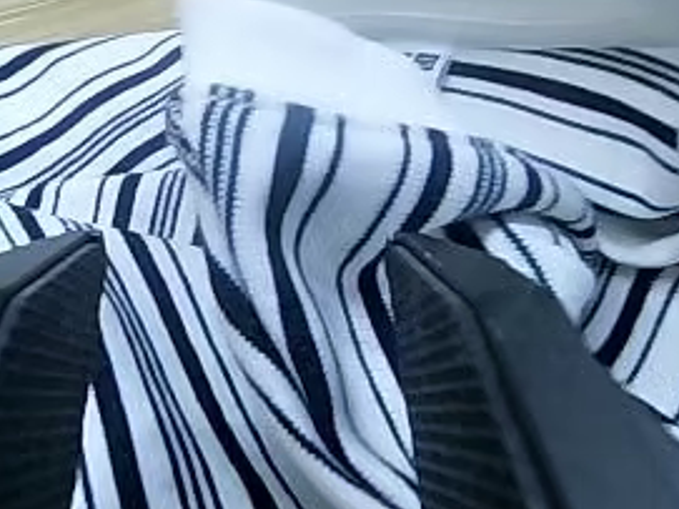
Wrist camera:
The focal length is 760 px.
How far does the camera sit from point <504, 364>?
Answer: About 2.6in from the camera.
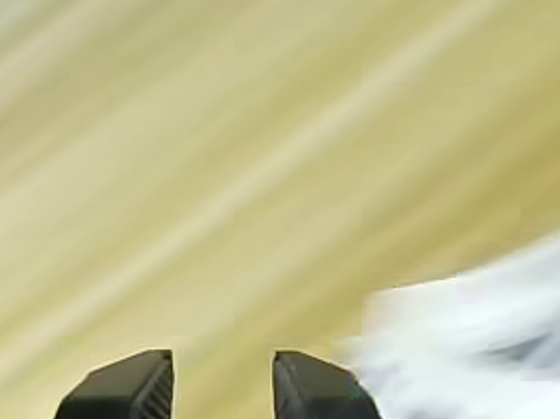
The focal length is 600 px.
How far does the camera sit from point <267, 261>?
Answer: About 10.1in from the camera.
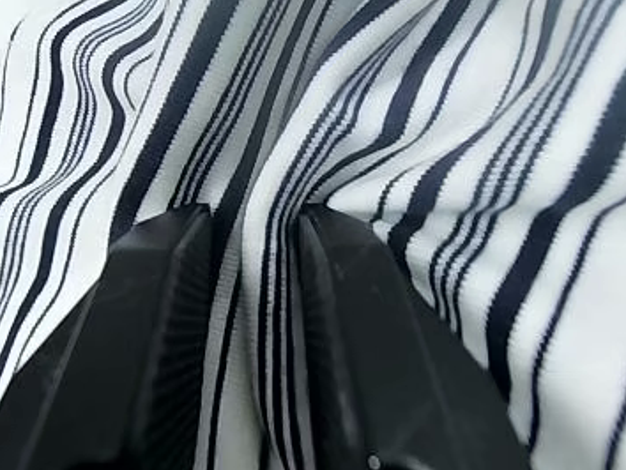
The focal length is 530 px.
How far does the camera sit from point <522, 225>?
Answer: About 3.1in from the camera.
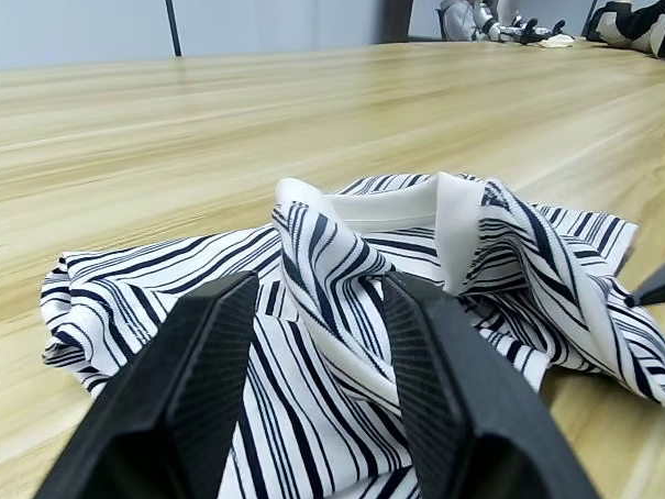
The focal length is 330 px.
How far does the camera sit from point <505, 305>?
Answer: About 6.3in from the camera.
